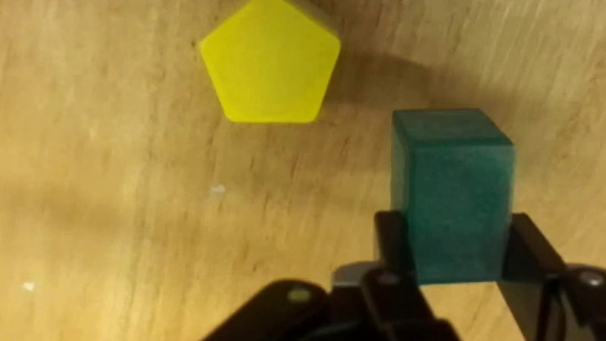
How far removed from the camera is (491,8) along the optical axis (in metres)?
0.207

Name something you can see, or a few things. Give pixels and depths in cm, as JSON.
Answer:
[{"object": "yellow five-sided block", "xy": [269, 56], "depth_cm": 17.3}, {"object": "green block", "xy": [460, 200], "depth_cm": 15.6}]

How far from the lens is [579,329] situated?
106 mm

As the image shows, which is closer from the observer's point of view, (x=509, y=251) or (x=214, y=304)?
(x=509, y=251)

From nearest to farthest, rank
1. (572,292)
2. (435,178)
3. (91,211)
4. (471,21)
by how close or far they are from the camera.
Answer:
1. (572,292)
2. (435,178)
3. (471,21)
4. (91,211)

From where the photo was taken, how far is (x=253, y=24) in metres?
0.170

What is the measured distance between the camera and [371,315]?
0.367 ft

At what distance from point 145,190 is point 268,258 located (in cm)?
5.5

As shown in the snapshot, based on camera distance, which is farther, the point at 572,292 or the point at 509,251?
the point at 509,251

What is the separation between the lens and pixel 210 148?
22.8cm

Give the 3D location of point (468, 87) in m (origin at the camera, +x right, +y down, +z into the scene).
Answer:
(0.061, -0.031, 0.218)

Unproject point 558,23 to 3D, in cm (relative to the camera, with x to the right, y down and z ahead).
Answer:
(9.0, -5.2, 20.9)

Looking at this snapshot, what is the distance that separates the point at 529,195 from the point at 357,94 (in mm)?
82

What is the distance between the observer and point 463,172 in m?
0.154

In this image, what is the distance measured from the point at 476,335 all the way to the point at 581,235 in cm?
6.4

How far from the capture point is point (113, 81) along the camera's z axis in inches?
8.60

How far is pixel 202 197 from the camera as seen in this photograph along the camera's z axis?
0.236m

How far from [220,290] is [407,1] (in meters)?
0.137
